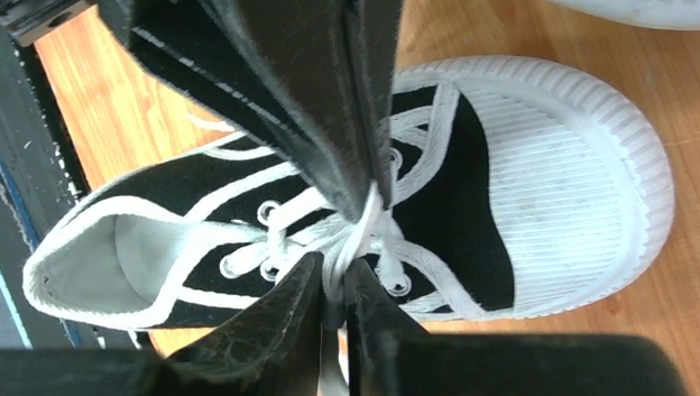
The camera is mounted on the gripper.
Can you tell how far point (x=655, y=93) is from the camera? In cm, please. 16.0 centimeters
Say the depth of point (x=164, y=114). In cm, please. 26.4 centimeters
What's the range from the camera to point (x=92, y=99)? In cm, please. 28.9 centimeters
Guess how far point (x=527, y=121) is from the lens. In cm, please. 14.3 centimeters
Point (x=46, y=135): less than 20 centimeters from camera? no
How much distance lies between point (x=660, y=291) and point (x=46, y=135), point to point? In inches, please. 13.8 inches
